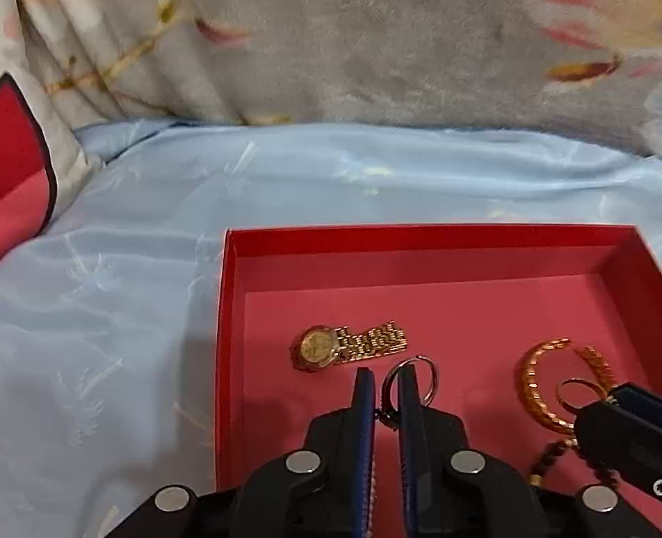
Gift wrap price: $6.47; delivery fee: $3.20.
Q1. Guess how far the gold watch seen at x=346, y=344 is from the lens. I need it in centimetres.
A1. 21.2cm

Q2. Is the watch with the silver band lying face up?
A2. The watch's band is gold, not silver.

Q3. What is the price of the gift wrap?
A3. The gift wrap costs $6.47.

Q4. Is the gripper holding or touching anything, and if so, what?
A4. The gripper's jaws are at a silver ring-shaped piece of jewellery and seem to be gripping it.

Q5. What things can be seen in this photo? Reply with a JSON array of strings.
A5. ["red box", "gold watch", "silver ring-shaped piece", "gold bangle", "gold ring", "dark beaded piece", "light blue bedsheet", "floral fabric", "red and white cushion", "black gripper"]

